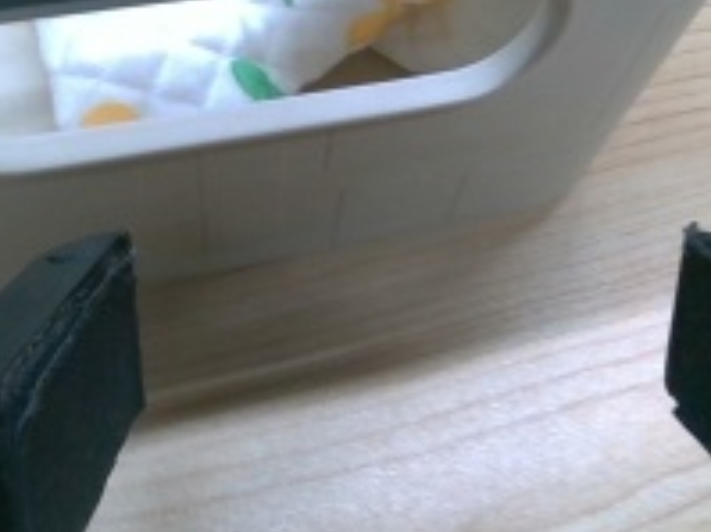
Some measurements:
distance from camera to the point at column 612, row 515: 14.0 cm
the cloth at column 194, row 48 → the point at column 594, row 448 length: 10.8 cm
the point at column 666, row 223 depth estimate: 17.5 cm
the cloth at column 194, row 48 or the point at column 577, row 5 farther away: The cloth at column 194, row 48
the point at column 369, row 212 depth estimate: 14.6 cm
lens-to-point at column 266, row 166 distance: 12.0 cm
the point at column 116, row 437 z-depth: 9.0 cm
